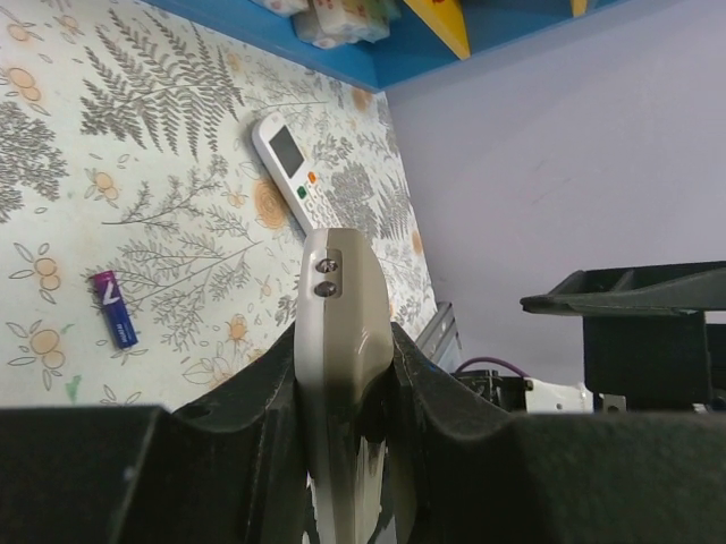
**Now find how far the spot at (133, 64) is from the spot at (638, 79). (in centimeters) Round it. Write numbers in words.**
Sixty-two centimetres

**Can you tell how far the spot at (17, 350) is from the camera in centimeters? Round it. Write numbers in words.**
Twenty centimetres

**Say which is more distant from the camera: the spot at (133, 64) or the spot at (363, 389).**
The spot at (133, 64)

**distance camera the spot at (649, 51)
(in centimeters) Round it. Write numbers in words.**
Fifty-eight centimetres

**Checking: how far is the spot at (638, 79) from my camera right now in centimeters? Round it. Write numbers in words.**
Fifty-nine centimetres

